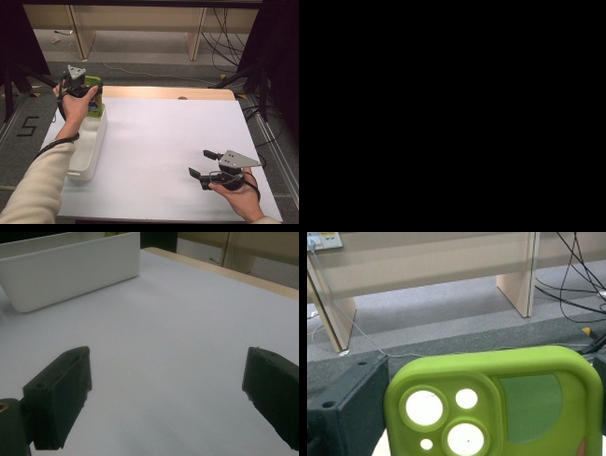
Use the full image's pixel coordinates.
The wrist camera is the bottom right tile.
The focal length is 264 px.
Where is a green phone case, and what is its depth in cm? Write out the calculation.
Pixel: (526, 405)
Opposite edges: (386, 420), (601, 420)
Apparent size = 601 - 386 = 215 px
Physical size: about 6.6 cm
Distance from the camera = focal length * physical size / apparent size = 264 * 6.6 / 215 = 8.1 cm
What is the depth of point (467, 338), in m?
1.631
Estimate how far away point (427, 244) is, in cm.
138.9
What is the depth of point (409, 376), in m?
0.077
